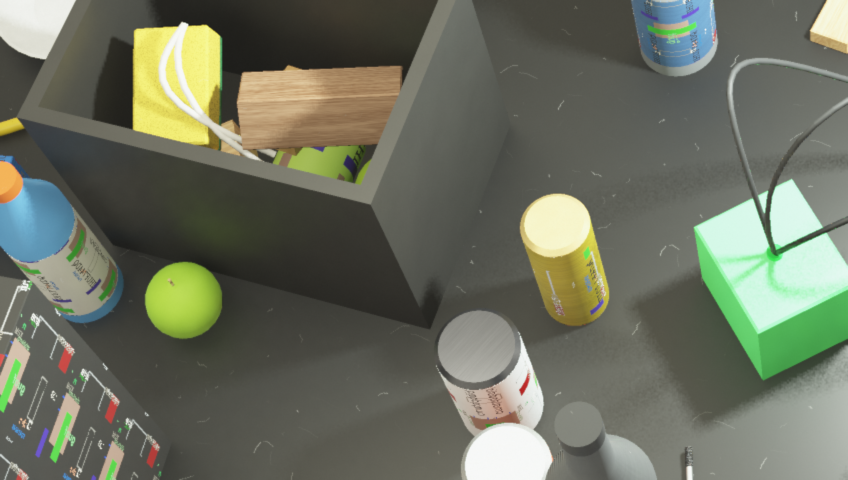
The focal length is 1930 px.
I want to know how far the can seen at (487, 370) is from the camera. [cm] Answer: 142 centimetres
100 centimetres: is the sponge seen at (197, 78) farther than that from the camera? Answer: yes
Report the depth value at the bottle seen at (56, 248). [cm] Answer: 154 centimetres
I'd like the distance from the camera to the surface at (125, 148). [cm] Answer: 146 centimetres
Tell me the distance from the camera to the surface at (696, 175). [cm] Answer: 159 centimetres
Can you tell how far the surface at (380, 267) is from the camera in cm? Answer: 149 centimetres
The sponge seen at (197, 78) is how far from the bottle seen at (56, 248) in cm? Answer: 18 centimetres
